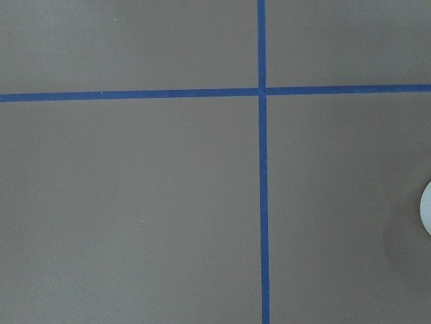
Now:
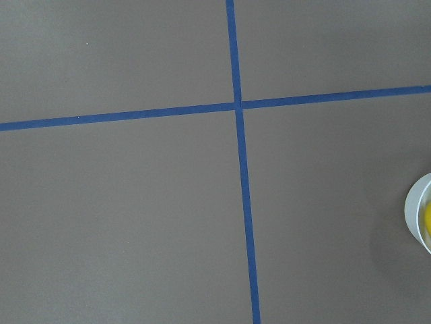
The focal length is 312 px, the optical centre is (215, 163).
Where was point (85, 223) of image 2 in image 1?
[101, 199]
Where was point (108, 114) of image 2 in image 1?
[131, 91]
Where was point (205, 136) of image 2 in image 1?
[227, 120]
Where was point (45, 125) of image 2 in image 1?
[68, 99]
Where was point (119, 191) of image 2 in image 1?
[138, 169]
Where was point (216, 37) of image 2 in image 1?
[244, 22]
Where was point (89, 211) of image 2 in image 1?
[107, 187]
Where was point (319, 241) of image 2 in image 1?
[333, 232]
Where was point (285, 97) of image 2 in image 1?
[309, 86]
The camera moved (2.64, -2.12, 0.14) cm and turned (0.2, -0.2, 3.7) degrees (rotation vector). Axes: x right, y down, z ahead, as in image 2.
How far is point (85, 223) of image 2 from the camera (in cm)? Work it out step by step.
Same point in image 1: (101, 199)
Lens distortion: small
With the camera's turn undone = (101, 199) rotated by (-0.2, 0.2, -3.7) degrees = (105, 207)
Shift in x = 105 - 85 = 20 px
Pixels from centre = 105 - 215 = -110 px
Depth = (focal length × move right - pixels from centre × move ahead) / shift = (312 × 2.64 - (-110) × 0.14) / 20 = (823.68 - (-15.4)) / 20 = 839.08 / 20 = 42.0 cm
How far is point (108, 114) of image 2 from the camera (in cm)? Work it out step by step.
Same point in image 1: (131, 91)
Lens distortion: small
With the camera's turn undone = (131, 91) rotated by (-0.2, 0.2, -3.7) degrees = (128, 98)
Shift in x = 128 - 108 = 20 px
Pixels from centre = 128 - 215 = -87 px
Depth = (focal length × move right - pixels from centre × move ahead) / shift = (312 × 2.64 - (-87) × 0.14) / 20 = (823.68 - (-12.18)) / 20 = 835.86 / 20 = 41.8 cm
